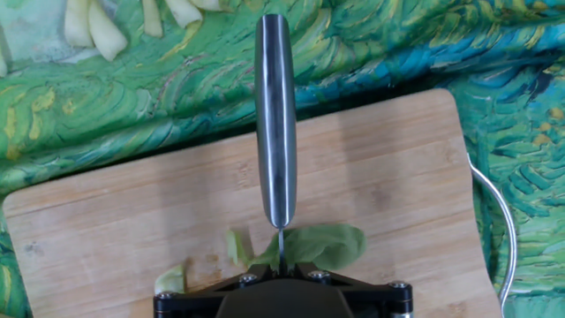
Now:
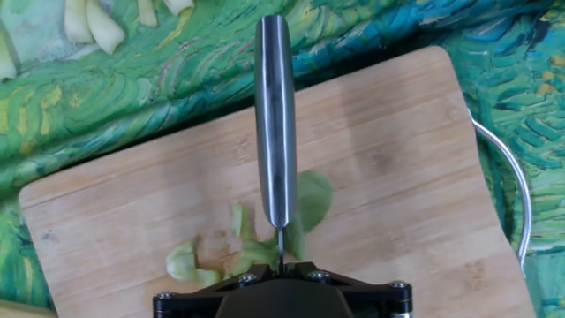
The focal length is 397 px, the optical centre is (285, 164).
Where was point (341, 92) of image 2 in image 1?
[346, 125]
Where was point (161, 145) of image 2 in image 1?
[159, 163]
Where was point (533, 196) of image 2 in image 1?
[519, 242]
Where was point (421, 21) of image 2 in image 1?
[432, 65]
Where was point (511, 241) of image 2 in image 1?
[494, 283]
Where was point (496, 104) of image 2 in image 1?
[494, 150]
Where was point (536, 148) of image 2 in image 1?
[526, 196]
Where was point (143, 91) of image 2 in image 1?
[142, 103]
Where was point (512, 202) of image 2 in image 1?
[498, 245]
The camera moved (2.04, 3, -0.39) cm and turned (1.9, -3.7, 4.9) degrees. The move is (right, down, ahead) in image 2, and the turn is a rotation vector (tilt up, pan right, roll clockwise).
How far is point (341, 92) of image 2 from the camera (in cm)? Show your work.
Match in image 1: (346, 125)
Lens distortion: small
Without the rotation = (346, 125) rotated by (-1.9, 3.7, -4.9) degrees = (369, 132)
Disparity in y = 132 - 92 = 40 px
Pixels from centre = 132 - 164 = -32 px
Depth = (focal length * move down - pixels from centre * move ahead) / disparity = (397 * 3 - (-32) * (-0.39)) / 40 = (1191 - 12.48) / 40 = 1178.52 / 40 = 29.5 cm
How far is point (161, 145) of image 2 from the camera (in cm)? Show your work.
Match in image 1: (159, 163)
Lens distortion: small
Without the rotation = (159, 163) rotated by (-1.9, 3.7, -4.9) degrees = (187, 186)
Disparity in y = 186 - 145 = 41 px
Pixels from centre = 186 - 164 = 22 px
Depth = (focal length * move down - pixels from centre * move ahead) / disparity = (397 * 3 - 22 * (-0.39)) / 41 = (1191 - (-8.58)) / 41 = 1199.58 / 41 = 29.3 cm
